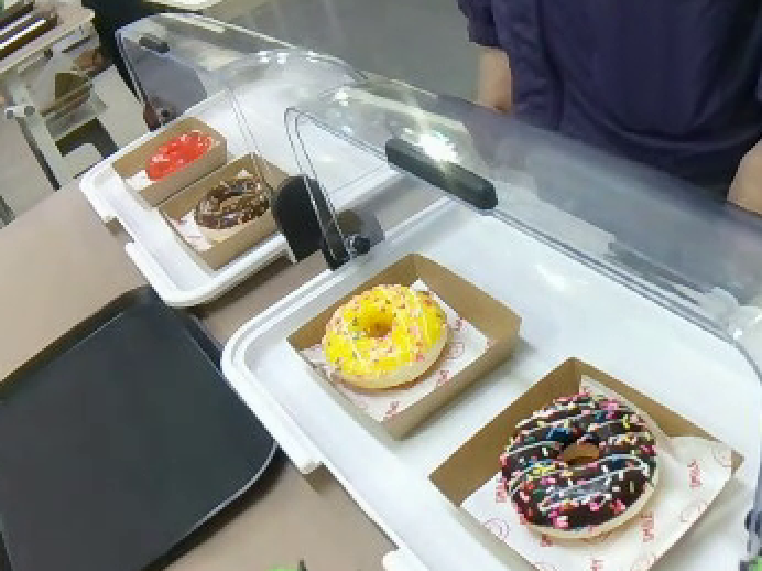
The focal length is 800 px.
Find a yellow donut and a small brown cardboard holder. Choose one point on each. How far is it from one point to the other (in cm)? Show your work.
Yellow donut: pixel (384, 340), depth ~ 56.5 cm
Small brown cardboard holder: pixel (397, 411), depth ~ 53.5 cm
Difference in the image plane ~ 4.9 cm
Depth difference = 56.5 - 53.5 = 3.0 cm
Total distance = sqrt(difference in the image plane**2 + depth difference**2) = sqrt(4.9**2 + 3.0**2) = 5.7 cm
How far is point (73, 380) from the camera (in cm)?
70.7
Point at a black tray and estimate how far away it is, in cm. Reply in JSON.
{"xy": [113, 448], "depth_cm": 62.2}
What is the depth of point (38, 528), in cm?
57.9
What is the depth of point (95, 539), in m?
0.553
